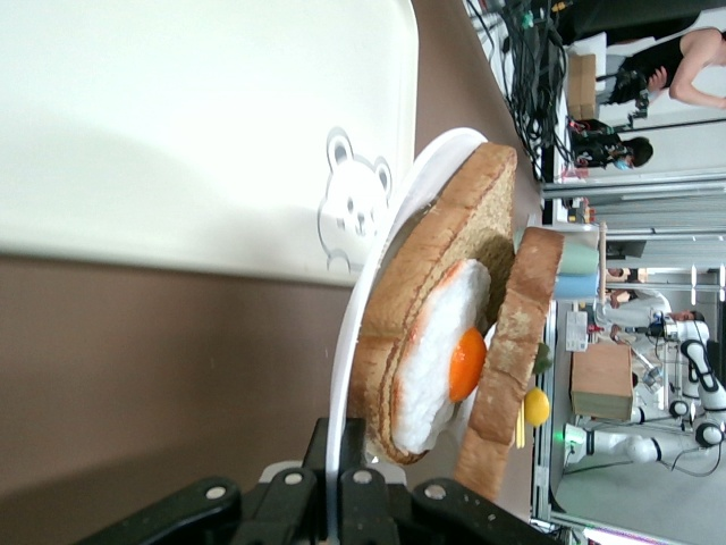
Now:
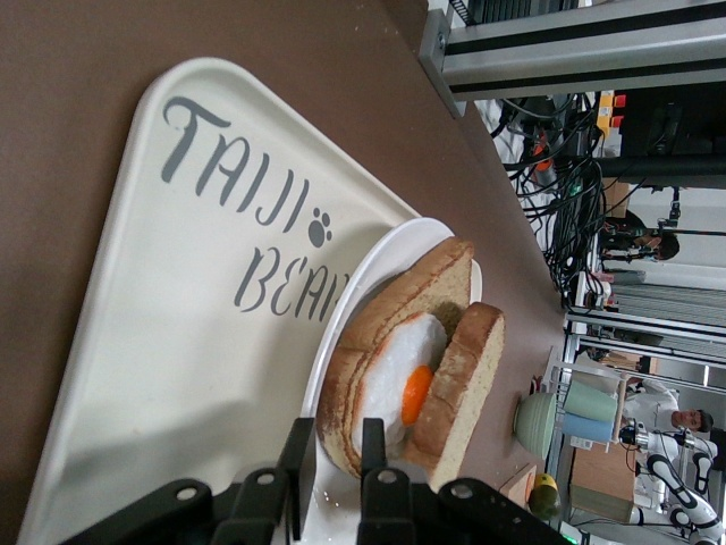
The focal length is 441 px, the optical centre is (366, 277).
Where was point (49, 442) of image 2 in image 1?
out of view
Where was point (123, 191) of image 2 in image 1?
out of view
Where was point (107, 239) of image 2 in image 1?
out of view
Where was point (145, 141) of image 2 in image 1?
out of view
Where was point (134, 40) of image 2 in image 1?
out of view
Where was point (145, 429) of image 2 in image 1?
out of view
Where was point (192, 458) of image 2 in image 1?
out of view
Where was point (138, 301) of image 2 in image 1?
out of view
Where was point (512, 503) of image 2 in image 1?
on the gripper
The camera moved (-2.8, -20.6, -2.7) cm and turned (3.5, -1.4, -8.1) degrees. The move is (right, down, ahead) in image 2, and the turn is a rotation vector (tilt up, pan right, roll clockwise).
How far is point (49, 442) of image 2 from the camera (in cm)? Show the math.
In image 1: out of view, so can't triangulate
Depth: about 12.5 cm
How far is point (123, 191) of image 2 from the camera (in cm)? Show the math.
In image 1: out of view, so can't triangulate
Depth: about 13.2 cm
